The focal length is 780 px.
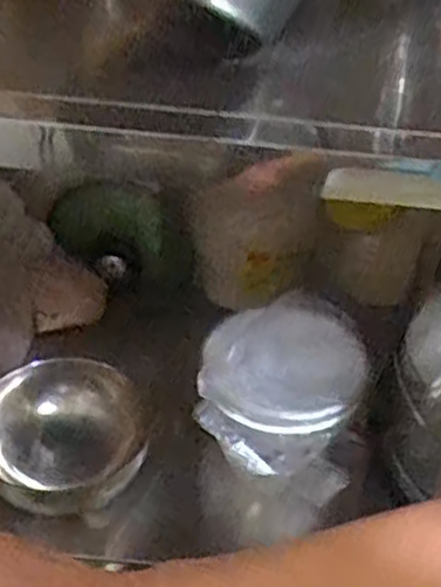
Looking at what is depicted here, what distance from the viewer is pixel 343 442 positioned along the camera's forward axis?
2.274ft

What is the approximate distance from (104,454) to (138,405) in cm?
5.4

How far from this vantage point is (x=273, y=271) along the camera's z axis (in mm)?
832

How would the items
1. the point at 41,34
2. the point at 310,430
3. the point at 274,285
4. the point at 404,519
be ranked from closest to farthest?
the point at 404,519, the point at 41,34, the point at 310,430, the point at 274,285

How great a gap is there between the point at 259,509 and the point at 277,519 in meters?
0.02

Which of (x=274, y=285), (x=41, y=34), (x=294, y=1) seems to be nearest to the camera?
(x=294, y=1)

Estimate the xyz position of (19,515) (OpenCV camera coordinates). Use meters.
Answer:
(-0.170, 0.187, 0.655)

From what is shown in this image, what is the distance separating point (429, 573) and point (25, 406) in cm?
44.2

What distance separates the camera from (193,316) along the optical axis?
905mm

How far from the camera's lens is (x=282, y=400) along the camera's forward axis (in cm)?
65.0

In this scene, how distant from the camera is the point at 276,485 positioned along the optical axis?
0.69 metres

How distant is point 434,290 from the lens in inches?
28.89

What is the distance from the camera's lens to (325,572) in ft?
1.16

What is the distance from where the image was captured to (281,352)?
69.8 centimetres

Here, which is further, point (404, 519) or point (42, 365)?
point (42, 365)

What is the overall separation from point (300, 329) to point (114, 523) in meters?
0.26

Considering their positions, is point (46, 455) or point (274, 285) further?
point (274, 285)

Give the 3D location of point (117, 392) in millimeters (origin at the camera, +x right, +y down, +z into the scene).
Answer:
(-93, 90, 710)

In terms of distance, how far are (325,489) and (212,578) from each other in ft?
1.12

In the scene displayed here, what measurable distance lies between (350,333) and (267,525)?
19.6 centimetres

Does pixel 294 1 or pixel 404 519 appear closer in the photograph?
pixel 404 519

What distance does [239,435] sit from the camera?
0.69 meters

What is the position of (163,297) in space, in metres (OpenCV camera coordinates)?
(-0.065, 0.006, 0.901)
